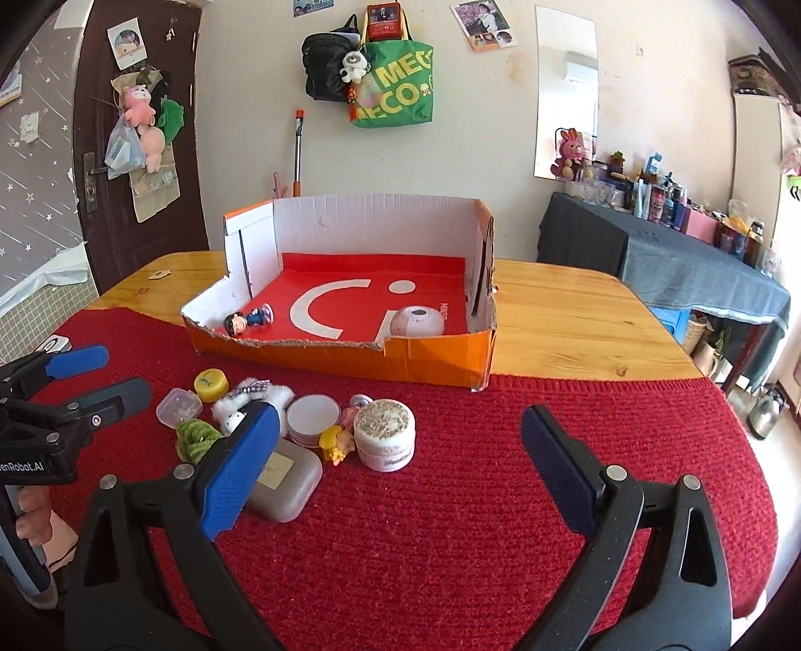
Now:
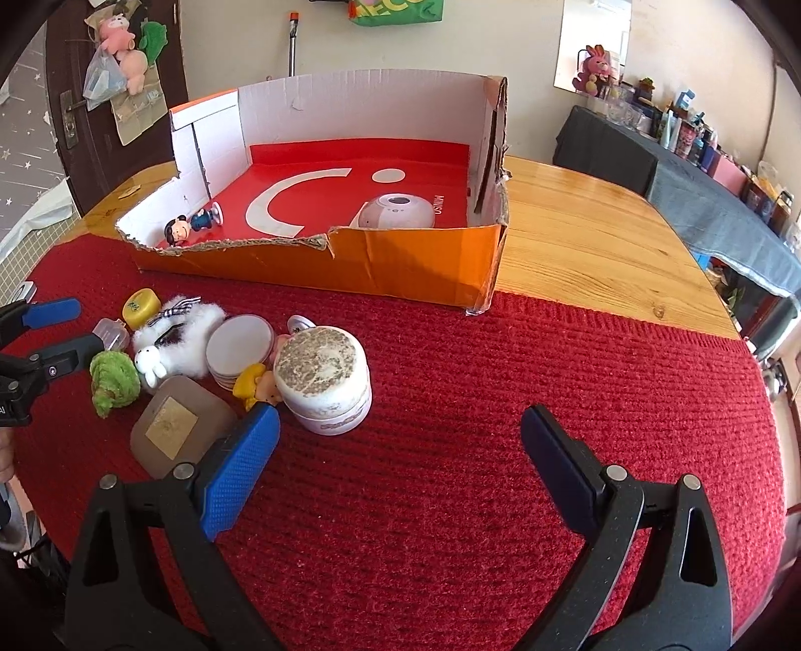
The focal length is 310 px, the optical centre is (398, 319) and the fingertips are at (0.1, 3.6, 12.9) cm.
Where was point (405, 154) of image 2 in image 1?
[414, 268]
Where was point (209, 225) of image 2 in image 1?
[261, 322]
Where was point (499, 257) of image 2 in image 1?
[492, 350]
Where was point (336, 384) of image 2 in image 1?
[399, 432]
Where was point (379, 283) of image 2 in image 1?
[411, 373]
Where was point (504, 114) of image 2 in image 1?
[492, 243]
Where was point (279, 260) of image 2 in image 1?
[343, 357]
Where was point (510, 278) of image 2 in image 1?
[501, 364]
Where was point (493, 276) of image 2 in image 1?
[489, 364]
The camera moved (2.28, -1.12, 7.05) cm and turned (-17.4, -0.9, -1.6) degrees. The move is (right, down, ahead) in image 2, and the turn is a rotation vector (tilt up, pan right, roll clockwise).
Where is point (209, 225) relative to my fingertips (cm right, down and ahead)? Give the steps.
In image 1: (261, 322)
Lens distortion: too large to triangulate
Estimated depth ≈ 21.1 cm
Right of the camera ≈ -15.5 cm
Down from the camera ≈ -7.7 cm
Offset = (right, down, depth) − fingertips = (-15.5, -7.7, 21.1) − (0.1, 3.6, 12.9) = (-15.6, -11.3, 8.2) cm
Between the fingers? no
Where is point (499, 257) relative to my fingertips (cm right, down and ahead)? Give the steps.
In image 1: (492, 350)
Lens distortion: small
Without the rotation = (492, 350) rotated by (17.4, 0.9, 1.6) degrees = (499, 258)
Parallax in y = 258 − 257 = 1 px, too small to triangulate
Estimated depth ≈ 13.5 cm
Right of the camera ≈ 4.7 cm
Down from the camera ≈ -2.9 cm
Offset = (right, down, depth) − fingertips = (4.7, -2.9, 13.5) − (0.1, 3.6, 12.9) = (4.6, -6.5, 0.6) cm
Between the fingers? no
